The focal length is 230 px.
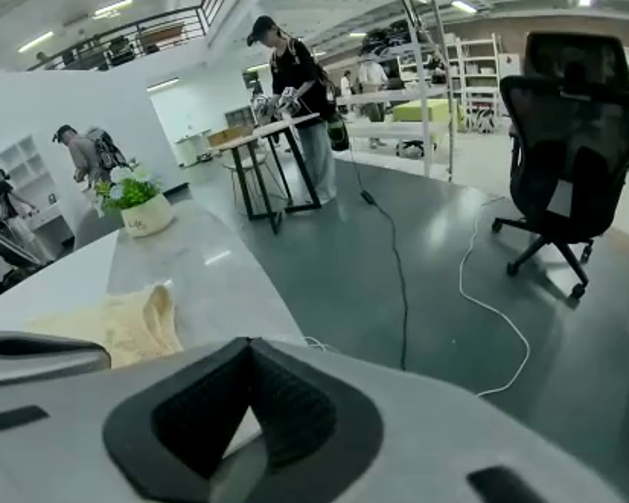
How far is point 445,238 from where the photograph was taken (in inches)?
55.42

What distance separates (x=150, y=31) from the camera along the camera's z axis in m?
2.746

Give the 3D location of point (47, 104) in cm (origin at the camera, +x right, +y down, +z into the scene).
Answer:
(-365.3, -208.9, 142.4)

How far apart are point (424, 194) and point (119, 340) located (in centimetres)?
209.7

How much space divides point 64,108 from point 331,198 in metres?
3.967

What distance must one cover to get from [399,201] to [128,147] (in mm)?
3743

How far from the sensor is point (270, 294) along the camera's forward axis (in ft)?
0.861

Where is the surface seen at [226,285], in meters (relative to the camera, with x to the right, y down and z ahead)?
(-0.112, 0.046, 0.281)

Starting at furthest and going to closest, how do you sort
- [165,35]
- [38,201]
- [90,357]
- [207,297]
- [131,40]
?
1. [165,35]
2. [131,40]
3. [38,201]
4. [207,297]
5. [90,357]

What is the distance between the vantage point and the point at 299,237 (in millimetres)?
1665

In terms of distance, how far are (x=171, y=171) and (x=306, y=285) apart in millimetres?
3297

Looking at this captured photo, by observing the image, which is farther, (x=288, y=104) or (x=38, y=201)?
(x=38, y=201)

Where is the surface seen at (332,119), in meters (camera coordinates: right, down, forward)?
(0.183, -1.009, 1.652)

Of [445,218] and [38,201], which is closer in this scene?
[445,218]

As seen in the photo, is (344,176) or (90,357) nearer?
(90,357)

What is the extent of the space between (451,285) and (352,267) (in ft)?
1.713

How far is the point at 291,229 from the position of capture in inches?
69.41

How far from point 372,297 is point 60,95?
452.3cm

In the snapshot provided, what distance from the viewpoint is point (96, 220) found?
628mm

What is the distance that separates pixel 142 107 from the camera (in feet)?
8.012

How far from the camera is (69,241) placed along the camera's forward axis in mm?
2393

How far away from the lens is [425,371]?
849 mm

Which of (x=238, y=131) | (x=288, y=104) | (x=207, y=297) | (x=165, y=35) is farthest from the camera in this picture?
(x=165, y=35)
